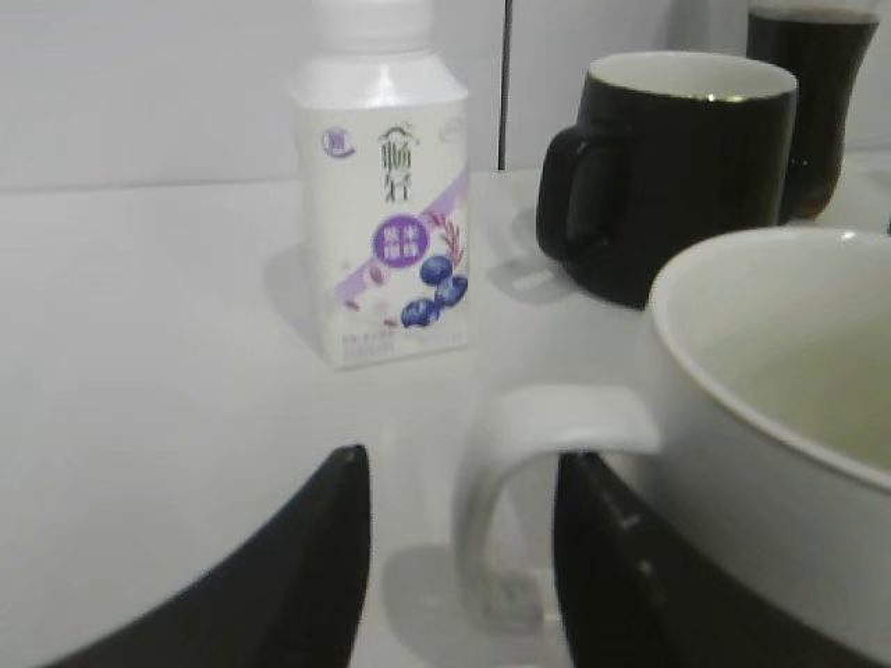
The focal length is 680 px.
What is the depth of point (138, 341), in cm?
25.7
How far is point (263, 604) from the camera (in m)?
0.07
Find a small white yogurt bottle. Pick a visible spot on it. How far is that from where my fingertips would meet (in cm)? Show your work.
Where the fingertips would meet: pixel (460, 512), depth: about 12.0 cm
Small white yogurt bottle: pixel (387, 209), depth: about 21.8 cm
Forward = object depth - fingertip depth = 21.8 - 12.0 = 9.8 cm
Right of the fingertips: about -2.1 cm
Down from the fingertips: about -6.8 cm
Distance = sqrt(forward^2 + right^2 + down^2) = sqrt(9.8^2 + (-2.1)^2 + (-6.8)^2) = 12.1 cm
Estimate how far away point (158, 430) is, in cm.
21.4
